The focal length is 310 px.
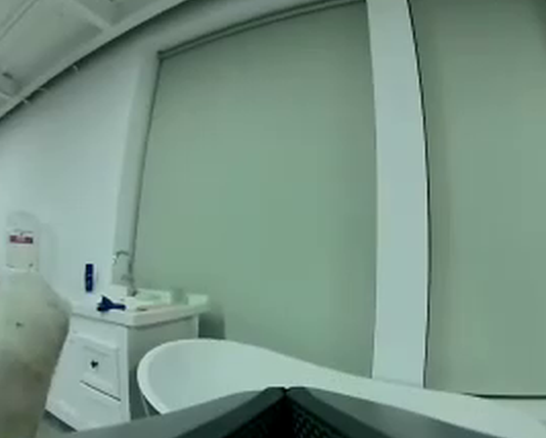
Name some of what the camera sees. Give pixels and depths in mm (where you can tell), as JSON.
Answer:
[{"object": "duster", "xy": [9, 348]}, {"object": "tub", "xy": [203, 377], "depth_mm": 1031}]

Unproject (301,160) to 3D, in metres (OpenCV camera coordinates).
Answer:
(0.134, -0.279, 1.457)

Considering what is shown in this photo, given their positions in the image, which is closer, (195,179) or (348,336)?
(348,336)

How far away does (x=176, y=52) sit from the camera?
77.40 inches

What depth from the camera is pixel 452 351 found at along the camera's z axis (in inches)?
42.13

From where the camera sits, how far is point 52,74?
2297 millimetres

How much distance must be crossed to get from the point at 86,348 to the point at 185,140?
1230mm

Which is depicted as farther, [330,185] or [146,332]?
[330,185]

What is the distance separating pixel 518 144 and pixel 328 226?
905 mm

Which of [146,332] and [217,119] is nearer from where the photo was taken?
[146,332]

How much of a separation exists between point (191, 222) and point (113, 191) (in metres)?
0.564

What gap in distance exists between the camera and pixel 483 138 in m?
1.139

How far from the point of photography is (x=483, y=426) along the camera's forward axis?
740mm

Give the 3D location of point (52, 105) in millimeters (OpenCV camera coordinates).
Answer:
(-1949, -1024, 2378)

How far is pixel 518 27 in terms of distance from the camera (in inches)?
43.74

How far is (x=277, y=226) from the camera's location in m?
1.459

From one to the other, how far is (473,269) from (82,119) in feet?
8.538

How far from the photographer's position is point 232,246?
1543 mm
